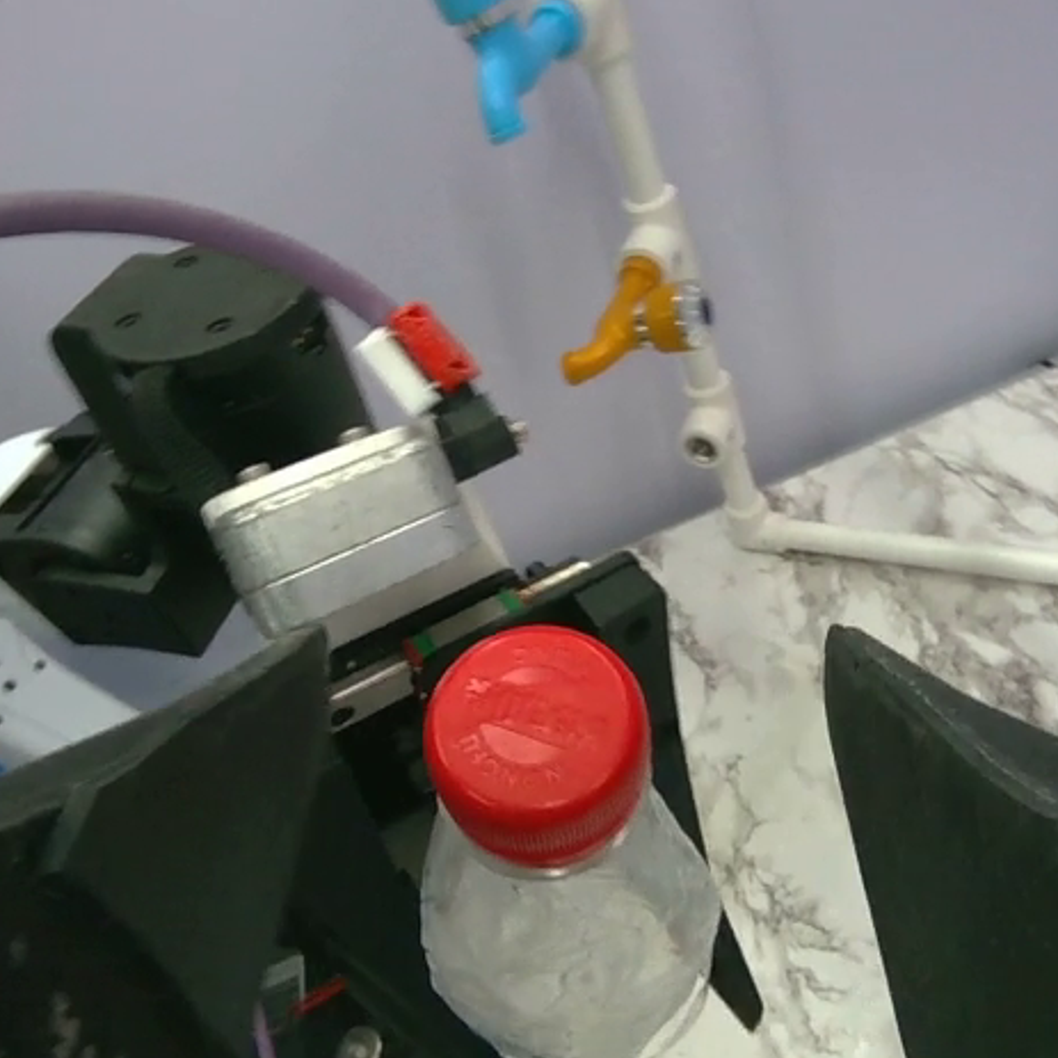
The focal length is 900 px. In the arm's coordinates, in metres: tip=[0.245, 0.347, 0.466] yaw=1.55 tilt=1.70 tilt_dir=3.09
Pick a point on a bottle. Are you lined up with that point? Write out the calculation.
Bottle: at (572, 908)
Going straight down, the gripper lands at: (711, 948)
Gap right in the image ~ -0.008 m
Gap up in the image ~ -0.031 m, after correcting for the viewing angle (in raw pixels, the point is above the landing spot)
Image right, in the arm's axes = (cos(yaw), sin(yaw)) = (cos(1.55), sin(1.55)) = (0.021, 1.000)
Image up, in the arm's axes = (-sin(yaw), cos(yaw)) = (-1.000, 0.021)
Move = gap right * image right + gap up * image up = -0.008 * (0.021, 1.000) + (-0.031) * (-1.000, 0.021) = (0.031, -0.009) m
New position = tip + move = (0.245, 0.347) + (0.031, -0.009) = (0.276, 0.338) m
Distance to move = sqrt(0.031**2 + (-0.009)**2) = 0.032 m
Lined up (within 0.02 m)? 0.032 >= 0.02, so no
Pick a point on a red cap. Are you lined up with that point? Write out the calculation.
Red cap: at (538, 732)
Going straight down, the gripper lands at: (711, 948)
Gap right in the image ~ -0.003 m
Gap up in the image ~ -0.024 m, after correcting for the viewing angle (in raw pixels, the point is above the landing spot)
Image right, in the arm's axes = (cos(yaw), sin(yaw)) = (cos(1.55), sin(1.55)) = (0.021, 1.000)
Image up, in the arm's axes = (-sin(yaw), cos(yaw)) = (-1.000, 0.021)
Move = gap right * image right + gap up * image up = -0.003 * (0.021, 1.000) + (-0.024) * (-1.000, 0.021) = (0.024, -0.004) m
New position = tip + move = (0.245, 0.347) + (0.024, -0.004) = (0.269, 0.343) m
Distance to move = sqrt(0.024**2 + (-0.004)**2) = 0.024 m
Lined up (within 0.02 m)? 0.024 >= 0.02, so no
